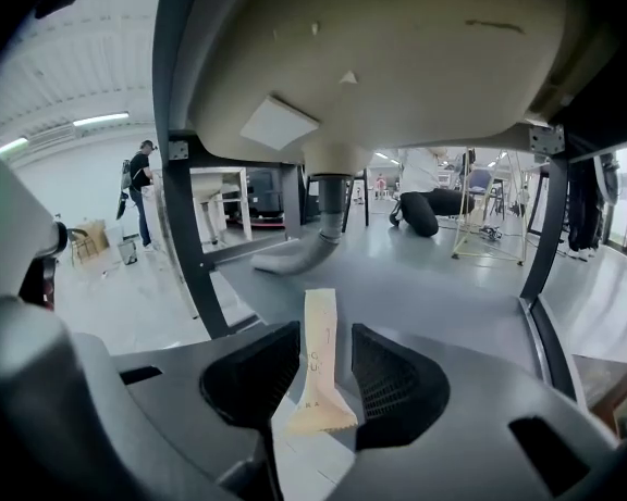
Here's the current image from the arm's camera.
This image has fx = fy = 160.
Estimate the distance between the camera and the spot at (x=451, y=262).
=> 56.6 centimetres
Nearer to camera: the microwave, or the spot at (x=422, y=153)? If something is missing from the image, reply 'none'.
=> none
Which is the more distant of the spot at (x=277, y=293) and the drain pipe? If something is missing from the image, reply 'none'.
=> the spot at (x=277, y=293)
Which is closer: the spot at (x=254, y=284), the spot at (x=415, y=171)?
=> the spot at (x=254, y=284)
